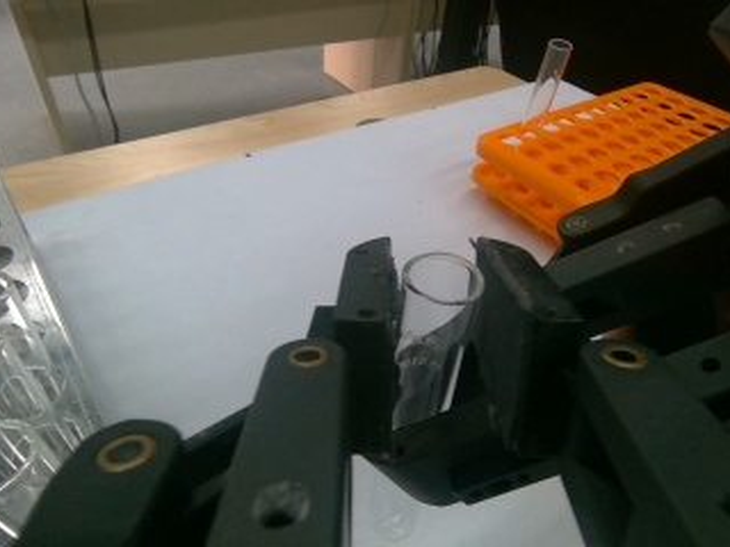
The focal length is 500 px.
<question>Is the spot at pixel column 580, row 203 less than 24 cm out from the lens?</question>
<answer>No</answer>
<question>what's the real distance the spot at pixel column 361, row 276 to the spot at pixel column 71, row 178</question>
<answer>38.8 cm</answer>
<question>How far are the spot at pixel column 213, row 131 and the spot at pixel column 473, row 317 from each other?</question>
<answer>43.2 cm</answer>
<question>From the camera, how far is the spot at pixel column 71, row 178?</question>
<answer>39.7 cm</answer>
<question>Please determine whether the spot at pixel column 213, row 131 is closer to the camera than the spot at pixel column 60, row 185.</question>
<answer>No</answer>
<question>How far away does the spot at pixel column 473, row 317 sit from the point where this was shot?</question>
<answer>9.5 cm</answer>
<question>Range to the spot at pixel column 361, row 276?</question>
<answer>9.4 cm</answer>
